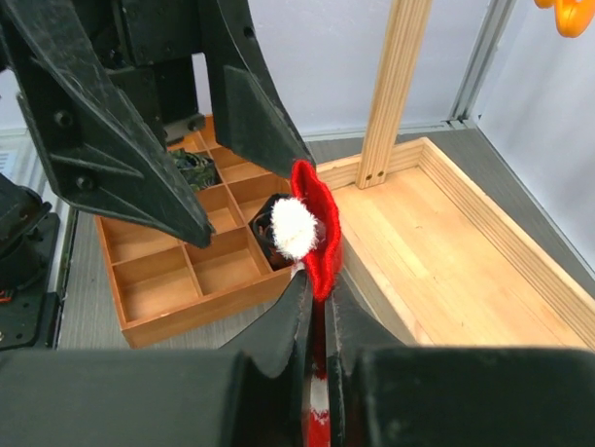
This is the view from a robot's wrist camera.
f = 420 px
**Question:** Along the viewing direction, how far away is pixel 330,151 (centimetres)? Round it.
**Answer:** 74cm

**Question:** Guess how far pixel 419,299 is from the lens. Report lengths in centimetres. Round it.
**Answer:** 53cm

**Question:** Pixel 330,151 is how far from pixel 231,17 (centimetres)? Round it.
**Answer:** 54cm

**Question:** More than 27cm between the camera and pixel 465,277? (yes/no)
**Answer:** Yes

